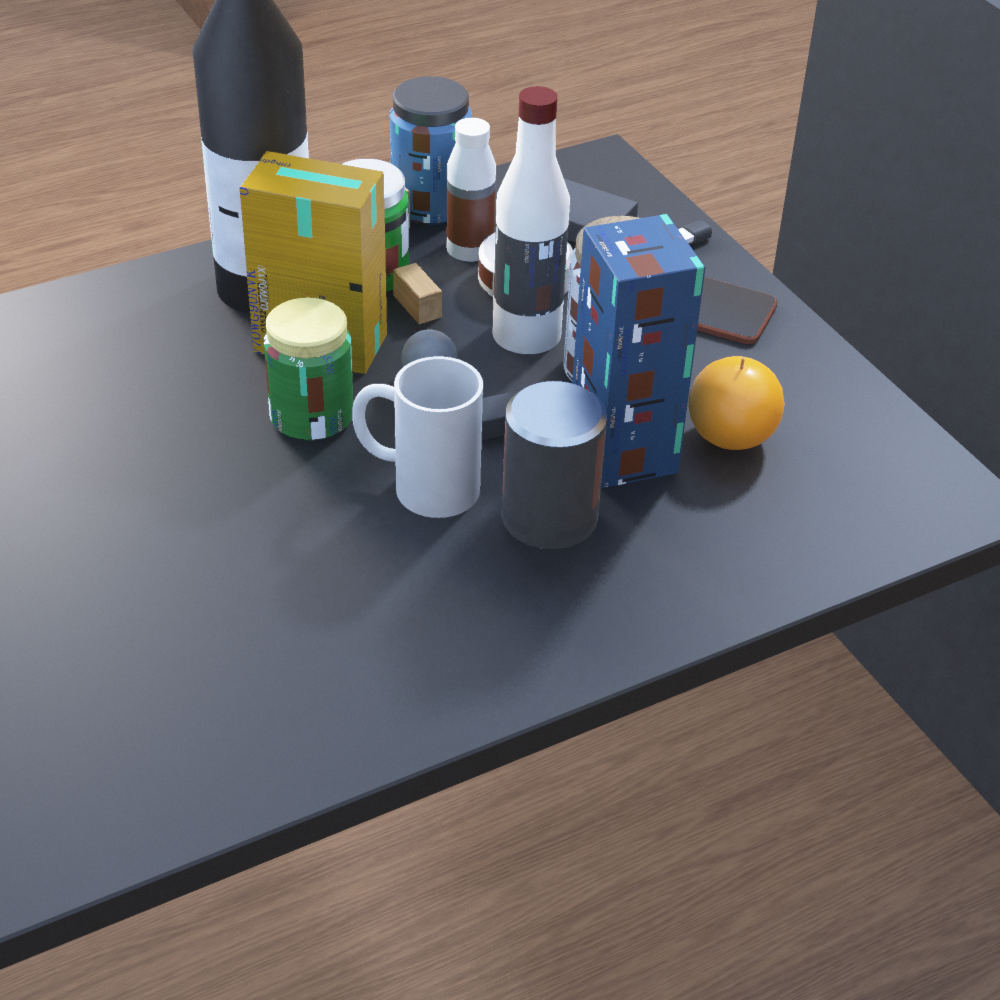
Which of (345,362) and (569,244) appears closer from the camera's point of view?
(345,362)

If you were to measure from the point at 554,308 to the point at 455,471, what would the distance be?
22.9cm

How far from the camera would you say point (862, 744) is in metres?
2.008

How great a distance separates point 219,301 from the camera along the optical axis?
1514 mm

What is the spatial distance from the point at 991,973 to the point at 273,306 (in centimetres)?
102.6

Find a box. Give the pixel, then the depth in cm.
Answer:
(638,341), 125.4 cm

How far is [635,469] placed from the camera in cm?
134.3

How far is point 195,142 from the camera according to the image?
9.706ft

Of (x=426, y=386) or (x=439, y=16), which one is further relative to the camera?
(x=439, y=16)

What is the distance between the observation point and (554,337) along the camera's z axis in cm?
147.2

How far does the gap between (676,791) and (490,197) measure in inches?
29.98

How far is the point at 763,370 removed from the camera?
53.31 inches

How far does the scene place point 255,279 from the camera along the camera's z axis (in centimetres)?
140.7

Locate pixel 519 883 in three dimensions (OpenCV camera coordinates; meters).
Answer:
(0.021, 0.415, 1.851)

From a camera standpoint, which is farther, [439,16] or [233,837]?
[439,16]

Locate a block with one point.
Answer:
[417, 293]

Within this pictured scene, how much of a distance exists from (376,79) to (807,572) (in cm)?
208.3

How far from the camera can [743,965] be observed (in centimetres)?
178.3

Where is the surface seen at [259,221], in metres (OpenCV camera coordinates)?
(-0.192, -0.223, 1.367)
